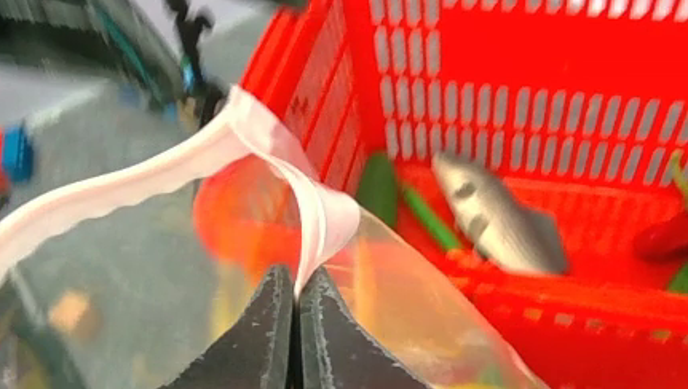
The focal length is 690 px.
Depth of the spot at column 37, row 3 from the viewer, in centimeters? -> About 22 centimeters from the camera.
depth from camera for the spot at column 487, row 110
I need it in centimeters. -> I'd say 63 centimeters.
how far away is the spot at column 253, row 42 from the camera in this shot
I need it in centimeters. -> It's roughly 87 centimeters from the lens.
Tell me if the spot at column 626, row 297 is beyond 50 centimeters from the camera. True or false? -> False.
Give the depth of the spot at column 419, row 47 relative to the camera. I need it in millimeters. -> About 598 millimeters.
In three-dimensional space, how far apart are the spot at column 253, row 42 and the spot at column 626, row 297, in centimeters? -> approx 64 centimeters
